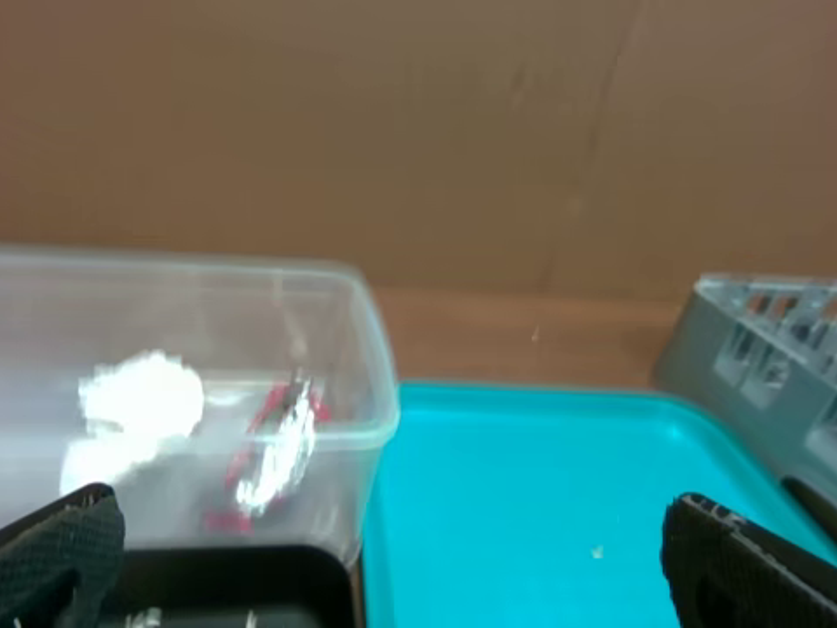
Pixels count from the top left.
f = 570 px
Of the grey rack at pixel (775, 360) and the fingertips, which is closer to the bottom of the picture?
The fingertips
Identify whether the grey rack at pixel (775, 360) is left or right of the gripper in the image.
Right
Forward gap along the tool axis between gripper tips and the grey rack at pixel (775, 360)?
11.8 inches
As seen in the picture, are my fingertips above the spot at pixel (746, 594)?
Yes
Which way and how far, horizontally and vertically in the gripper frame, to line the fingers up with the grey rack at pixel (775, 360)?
11.4 inches to the right / 5.8 inches down
